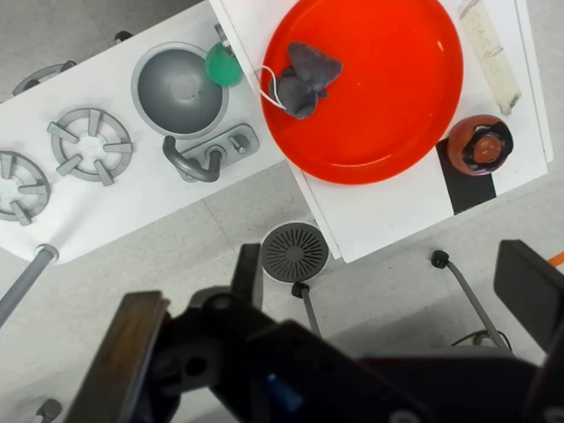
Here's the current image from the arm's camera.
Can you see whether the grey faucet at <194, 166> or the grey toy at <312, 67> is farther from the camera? The grey faucet
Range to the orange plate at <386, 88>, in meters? About 0.397m
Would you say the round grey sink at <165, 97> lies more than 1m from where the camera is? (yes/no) No
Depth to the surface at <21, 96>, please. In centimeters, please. About 72.6cm
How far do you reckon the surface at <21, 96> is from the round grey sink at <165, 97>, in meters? About 0.226m
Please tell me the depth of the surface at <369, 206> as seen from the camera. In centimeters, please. About 44.9cm
